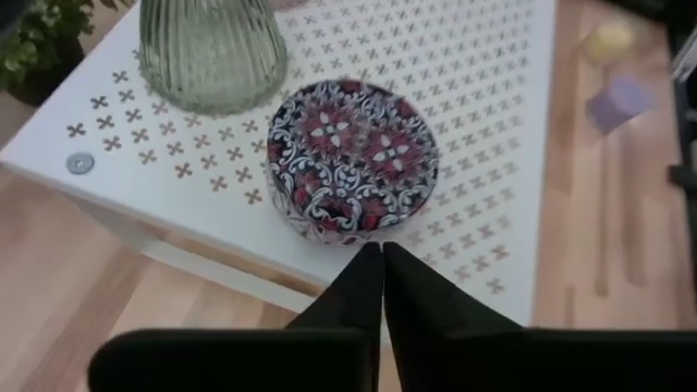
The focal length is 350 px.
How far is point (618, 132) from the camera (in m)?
0.441
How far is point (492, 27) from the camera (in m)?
0.225
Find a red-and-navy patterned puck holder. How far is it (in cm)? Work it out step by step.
Location: (351, 161)
Endpoints: (267, 162), (438, 162)
Size in the image = 438 - 267 = 171 px
Physical size ≈ 6.0 cm
Distance = focal length * physical size / size in the image = 350 * 6.0 / 171 = 12.3 cm
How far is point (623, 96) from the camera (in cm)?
40.1
